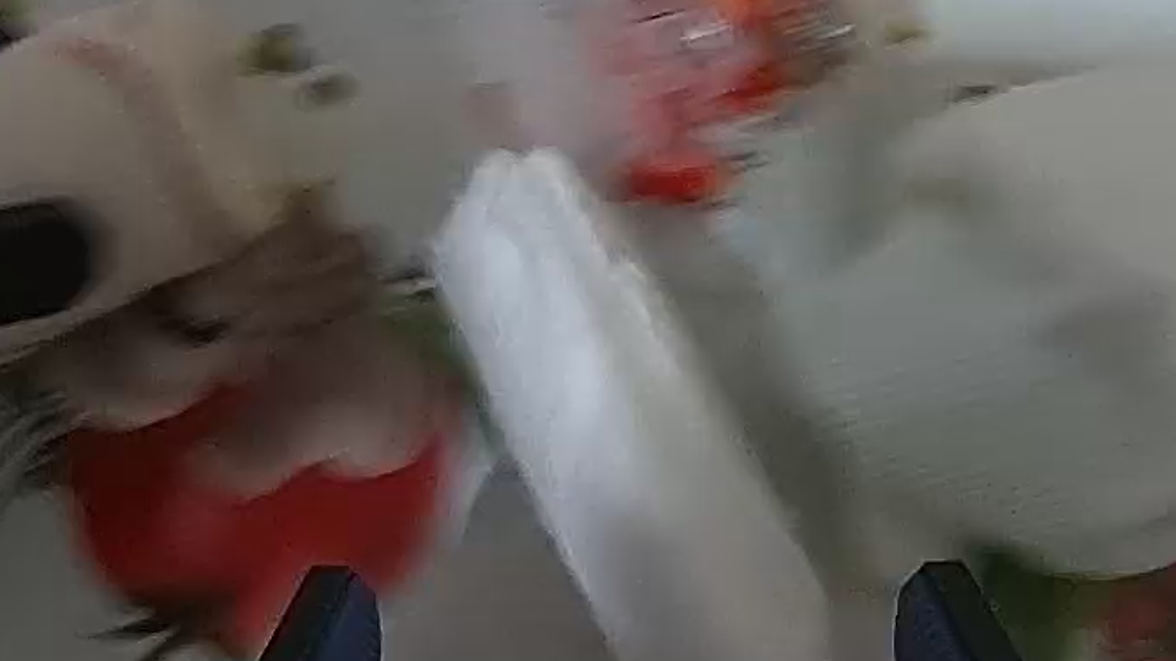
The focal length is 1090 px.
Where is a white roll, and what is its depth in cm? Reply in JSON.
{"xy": [686, 519], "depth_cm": 11.8}
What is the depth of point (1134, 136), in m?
0.130
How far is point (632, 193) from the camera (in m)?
0.173
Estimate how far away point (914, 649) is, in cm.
11.3
